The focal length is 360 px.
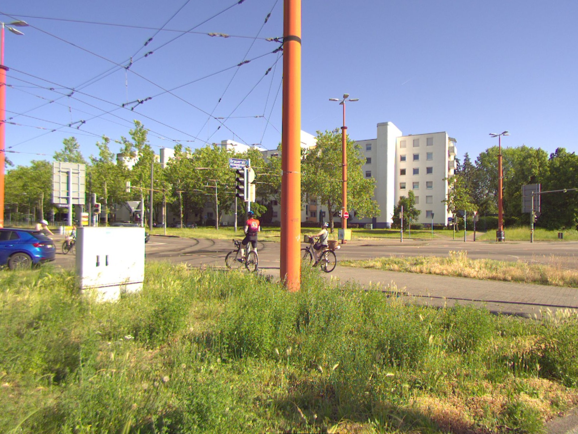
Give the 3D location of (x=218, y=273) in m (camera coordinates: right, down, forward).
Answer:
(-1.47, 1.14, 7.58)

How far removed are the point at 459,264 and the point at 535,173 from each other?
61276mm

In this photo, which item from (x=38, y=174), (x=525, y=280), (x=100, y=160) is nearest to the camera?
(x=525, y=280)

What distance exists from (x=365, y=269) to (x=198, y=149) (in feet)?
190

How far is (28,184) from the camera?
63.9m

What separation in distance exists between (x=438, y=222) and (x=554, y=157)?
33.0m

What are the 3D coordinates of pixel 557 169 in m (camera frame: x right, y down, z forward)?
(44.90, -7.56, 56.88)

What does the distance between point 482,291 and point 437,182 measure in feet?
216

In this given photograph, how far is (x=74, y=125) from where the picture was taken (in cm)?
1544

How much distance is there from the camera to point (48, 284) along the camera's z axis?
6.63m

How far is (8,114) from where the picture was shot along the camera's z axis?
19816mm

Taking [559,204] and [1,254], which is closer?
[1,254]

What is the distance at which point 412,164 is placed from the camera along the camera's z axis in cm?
7086

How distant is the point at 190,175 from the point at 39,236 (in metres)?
52.2

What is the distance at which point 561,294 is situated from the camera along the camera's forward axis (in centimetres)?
745

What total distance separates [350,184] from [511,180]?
44.5 meters

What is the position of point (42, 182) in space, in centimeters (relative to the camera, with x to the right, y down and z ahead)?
(-4421, -597, 6676)

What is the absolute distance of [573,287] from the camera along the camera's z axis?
26.9 ft

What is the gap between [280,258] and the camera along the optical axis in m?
7.66

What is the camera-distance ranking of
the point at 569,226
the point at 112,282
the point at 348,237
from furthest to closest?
1. the point at 569,226
2. the point at 348,237
3. the point at 112,282

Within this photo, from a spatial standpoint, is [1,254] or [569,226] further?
[569,226]

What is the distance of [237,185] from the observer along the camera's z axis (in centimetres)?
1277

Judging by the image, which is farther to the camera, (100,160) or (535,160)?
(535,160)
